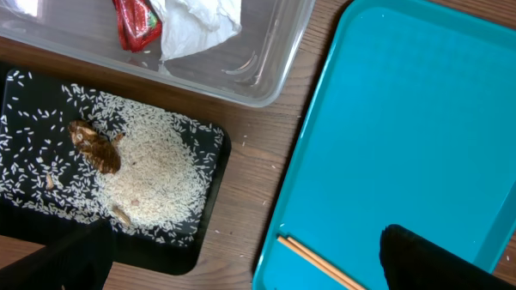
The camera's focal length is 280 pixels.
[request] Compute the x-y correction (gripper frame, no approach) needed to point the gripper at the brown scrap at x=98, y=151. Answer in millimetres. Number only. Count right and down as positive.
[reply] -165, 76
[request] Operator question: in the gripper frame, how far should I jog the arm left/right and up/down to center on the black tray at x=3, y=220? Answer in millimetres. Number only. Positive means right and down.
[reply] -293, 162
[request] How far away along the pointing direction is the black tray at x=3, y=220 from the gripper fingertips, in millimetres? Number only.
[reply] 180
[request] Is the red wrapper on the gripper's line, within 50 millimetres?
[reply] no
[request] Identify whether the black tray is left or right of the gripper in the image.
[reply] left
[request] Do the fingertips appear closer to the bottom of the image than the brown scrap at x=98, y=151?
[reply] yes
